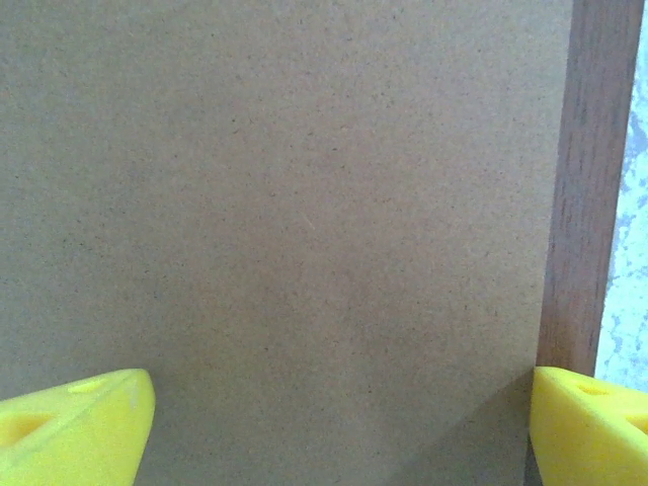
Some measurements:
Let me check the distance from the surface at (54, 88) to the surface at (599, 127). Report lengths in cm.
Estimated: 12.9cm.

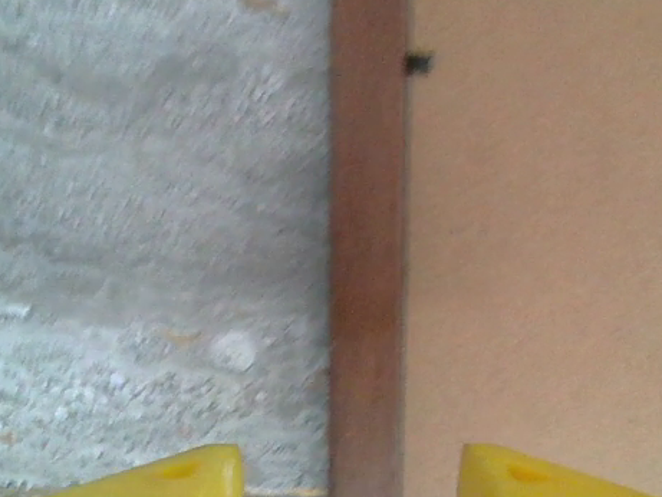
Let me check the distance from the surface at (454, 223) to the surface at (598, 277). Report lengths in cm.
Estimated: 4.1cm.

